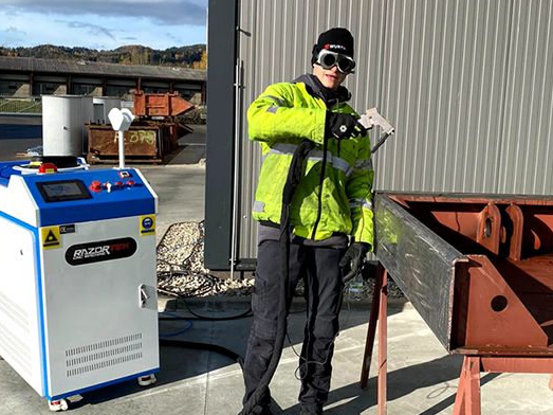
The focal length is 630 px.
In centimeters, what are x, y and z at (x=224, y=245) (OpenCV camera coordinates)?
(-50, 36, 605)

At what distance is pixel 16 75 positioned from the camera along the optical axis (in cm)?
4483

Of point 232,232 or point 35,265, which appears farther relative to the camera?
point 232,232

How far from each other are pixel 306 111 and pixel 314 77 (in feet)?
1.43

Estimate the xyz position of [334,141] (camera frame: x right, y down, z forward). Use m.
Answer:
(0.31, -0.35, 3.32)

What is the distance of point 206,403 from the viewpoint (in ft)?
12.5

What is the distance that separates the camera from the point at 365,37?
5883 mm

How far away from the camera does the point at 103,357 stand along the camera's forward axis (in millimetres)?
3709

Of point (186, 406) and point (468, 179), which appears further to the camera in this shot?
point (468, 179)

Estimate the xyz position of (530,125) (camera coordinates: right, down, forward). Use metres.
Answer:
(2.49, -0.80, 6.09)

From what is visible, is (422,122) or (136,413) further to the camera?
(422,122)

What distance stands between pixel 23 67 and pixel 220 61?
43.5 meters

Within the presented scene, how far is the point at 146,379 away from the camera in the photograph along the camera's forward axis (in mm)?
3977

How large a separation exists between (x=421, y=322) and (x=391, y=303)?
39 centimetres

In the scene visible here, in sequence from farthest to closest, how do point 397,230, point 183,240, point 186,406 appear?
point 183,240
point 186,406
point 397,230

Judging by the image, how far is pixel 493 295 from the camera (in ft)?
7.12

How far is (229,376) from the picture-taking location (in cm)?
417

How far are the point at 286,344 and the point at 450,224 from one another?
1.60 meters

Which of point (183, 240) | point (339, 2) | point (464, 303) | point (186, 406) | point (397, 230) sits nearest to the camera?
point (464, 303)

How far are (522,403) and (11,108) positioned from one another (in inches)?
1481

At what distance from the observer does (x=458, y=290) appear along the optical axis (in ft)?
7.09

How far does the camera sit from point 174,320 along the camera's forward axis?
519 cm

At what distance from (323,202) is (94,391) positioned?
1907 mm
